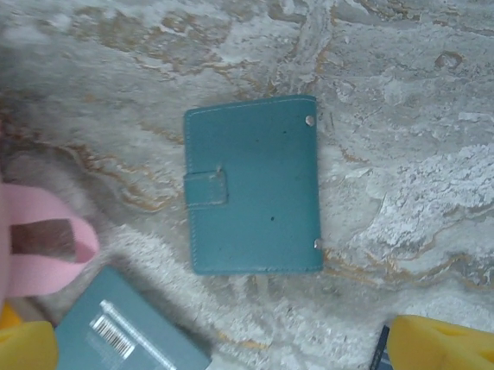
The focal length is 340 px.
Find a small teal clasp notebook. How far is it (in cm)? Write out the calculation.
Location: (252, 185)
Edge pixels: (248, 102), (255, 272)
Size in pixels = √((255 − 248)² + (272 − 102)²) = 170 px
Actual size ≈ 10.2 cm
Distance from the camera = focal length × actual size / size in pixels = 340 × 10.2 / 170 = 20.4 cm
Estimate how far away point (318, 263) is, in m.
0.194
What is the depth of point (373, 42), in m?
0.211
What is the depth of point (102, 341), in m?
0.215
